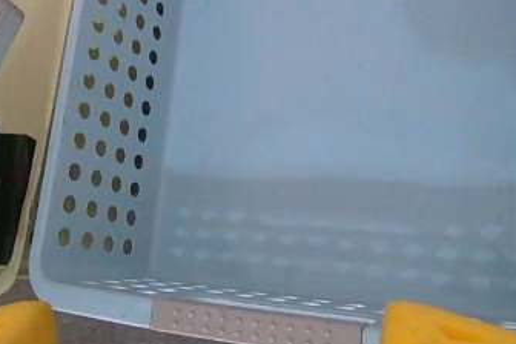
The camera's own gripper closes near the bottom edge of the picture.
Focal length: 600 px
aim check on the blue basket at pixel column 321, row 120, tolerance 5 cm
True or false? false
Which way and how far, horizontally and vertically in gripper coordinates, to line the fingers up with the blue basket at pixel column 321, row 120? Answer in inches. Move the gripper 2.1 in to the right and 2.6 in down.
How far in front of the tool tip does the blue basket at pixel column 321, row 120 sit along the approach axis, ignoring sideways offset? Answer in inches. Something like 7.8 in.
